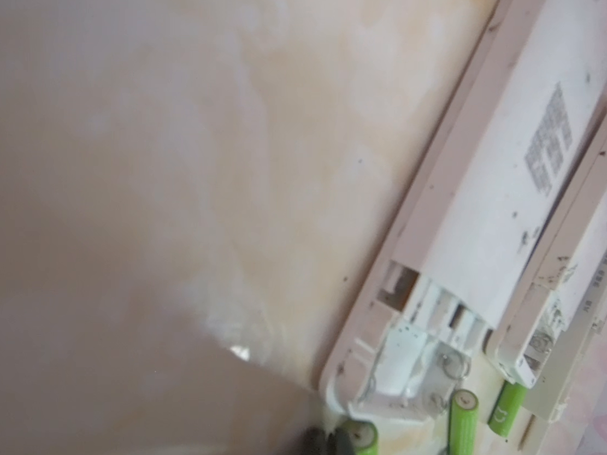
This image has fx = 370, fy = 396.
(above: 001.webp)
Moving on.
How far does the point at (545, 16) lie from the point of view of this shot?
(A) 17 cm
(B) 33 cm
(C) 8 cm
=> C
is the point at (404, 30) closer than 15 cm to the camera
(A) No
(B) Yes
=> B
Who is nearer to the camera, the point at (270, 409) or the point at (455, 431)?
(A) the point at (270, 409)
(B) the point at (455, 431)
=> A
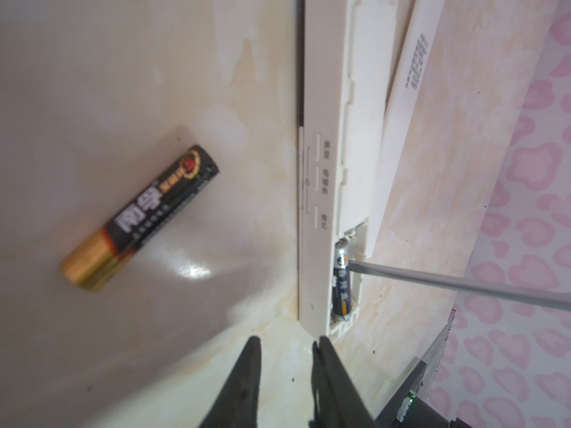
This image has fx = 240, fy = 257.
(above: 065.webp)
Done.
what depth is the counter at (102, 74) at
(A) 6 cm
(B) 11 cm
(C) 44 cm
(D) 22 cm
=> A
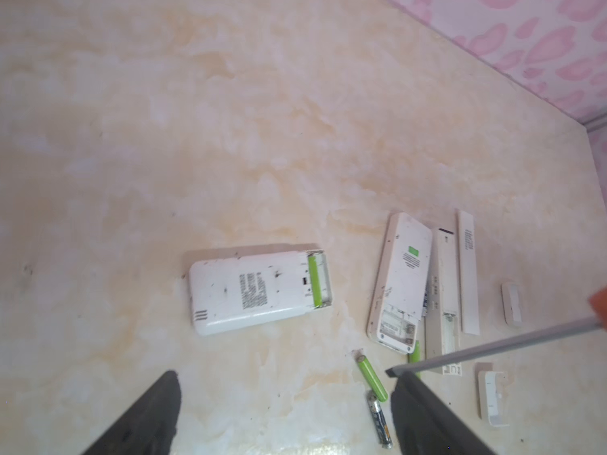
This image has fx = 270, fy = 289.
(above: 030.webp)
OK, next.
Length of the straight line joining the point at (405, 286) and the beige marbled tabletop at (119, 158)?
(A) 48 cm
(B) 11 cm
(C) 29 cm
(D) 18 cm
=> C
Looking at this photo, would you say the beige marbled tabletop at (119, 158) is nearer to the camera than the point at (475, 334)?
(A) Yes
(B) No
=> A
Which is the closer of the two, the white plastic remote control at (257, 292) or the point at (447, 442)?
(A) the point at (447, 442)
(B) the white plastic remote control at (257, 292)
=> A
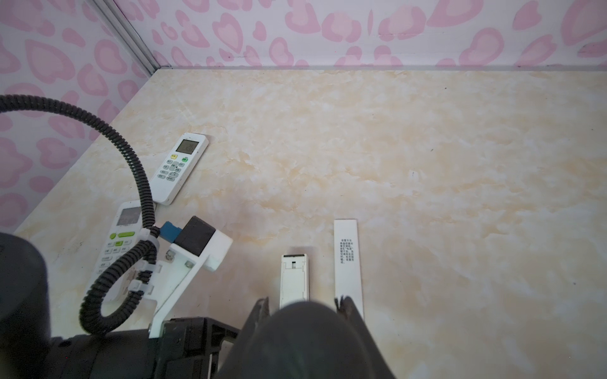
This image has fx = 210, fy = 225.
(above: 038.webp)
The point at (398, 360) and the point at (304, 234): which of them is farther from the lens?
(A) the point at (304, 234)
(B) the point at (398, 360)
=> A
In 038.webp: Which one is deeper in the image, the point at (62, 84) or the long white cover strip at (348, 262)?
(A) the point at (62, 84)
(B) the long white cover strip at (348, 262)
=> A
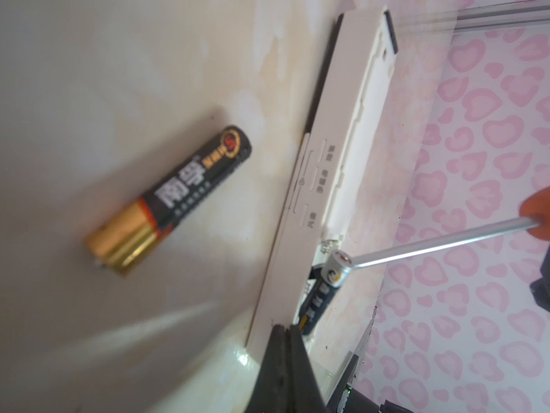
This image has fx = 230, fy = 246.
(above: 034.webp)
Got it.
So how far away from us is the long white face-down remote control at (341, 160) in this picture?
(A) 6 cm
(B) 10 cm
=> B
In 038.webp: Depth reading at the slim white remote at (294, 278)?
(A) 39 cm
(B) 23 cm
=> B
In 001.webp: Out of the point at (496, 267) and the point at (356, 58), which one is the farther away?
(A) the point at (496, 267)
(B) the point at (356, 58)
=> A
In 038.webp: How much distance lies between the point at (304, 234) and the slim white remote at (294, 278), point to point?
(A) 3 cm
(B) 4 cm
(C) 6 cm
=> C
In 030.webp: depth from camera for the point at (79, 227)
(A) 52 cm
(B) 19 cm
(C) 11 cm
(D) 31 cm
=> B
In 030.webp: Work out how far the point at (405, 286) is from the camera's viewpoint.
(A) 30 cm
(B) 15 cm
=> A
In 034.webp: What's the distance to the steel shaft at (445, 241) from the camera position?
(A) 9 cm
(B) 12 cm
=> B
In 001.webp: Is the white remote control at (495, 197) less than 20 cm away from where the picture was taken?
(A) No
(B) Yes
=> B
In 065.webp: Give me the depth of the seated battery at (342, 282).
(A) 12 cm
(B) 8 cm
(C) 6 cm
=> A
